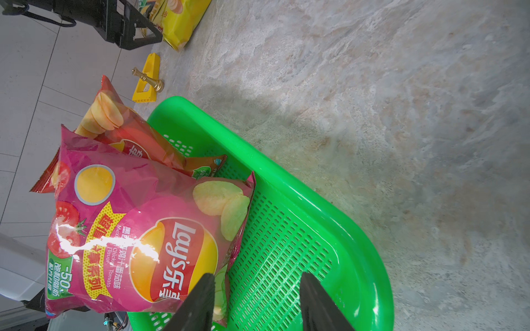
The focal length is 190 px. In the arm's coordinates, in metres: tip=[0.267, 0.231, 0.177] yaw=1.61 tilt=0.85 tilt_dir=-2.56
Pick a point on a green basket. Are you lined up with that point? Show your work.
Green basket: pixel (301, 236)
Where the gripper would land, going straight down: (324, 248)
Offset right in the image ≈ -0.030 m
Offset up in the image ≈ 0.012 m
Image right, in the arm's axes = (cos(yaw), sin(yaw)) = (cos(1.61), sin(1.61)) = (-0.039, 0.999)
Image up, in the arm's axes = (-sin(yaw), cos(yaw)) = (-0.999, -0.039)
Move = offset right × image right + offset up × image up = -0.030 × (-0.039, 0.999) + 0.012 × (-0.999, -0.039) = (-0.011, -0.030) m
New position = tip + move = (0.267, 0.231) + (-0.011, -0.030) = (0.256, 0.201) m
Length of the move = √((-0.011)² + (-0.030)²) = 0.032 m
Lined up (within 0.02 m)? 0.032 ≥ 0.02, so no
